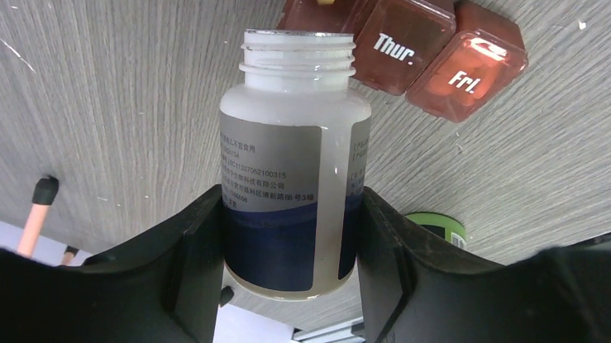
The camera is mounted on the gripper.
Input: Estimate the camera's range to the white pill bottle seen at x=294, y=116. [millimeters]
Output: Depth: 98mm.
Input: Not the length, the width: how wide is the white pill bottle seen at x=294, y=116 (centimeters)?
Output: I'd put it at 4.4cm.
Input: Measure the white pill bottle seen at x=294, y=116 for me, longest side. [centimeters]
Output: It comes to about 8.3cm.
